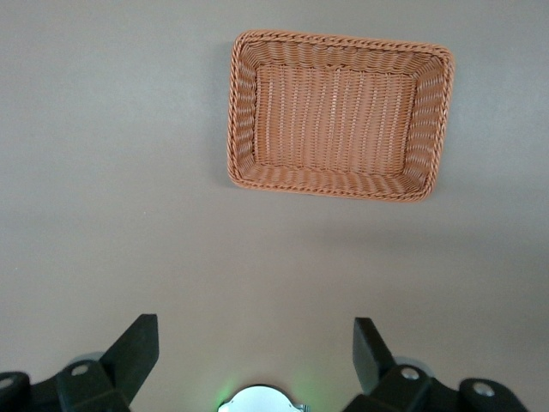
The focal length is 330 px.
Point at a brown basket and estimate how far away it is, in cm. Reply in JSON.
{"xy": [336, 115], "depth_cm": 58.4}
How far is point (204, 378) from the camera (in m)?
0.722
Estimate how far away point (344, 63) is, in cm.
55.3
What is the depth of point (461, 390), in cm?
9.8
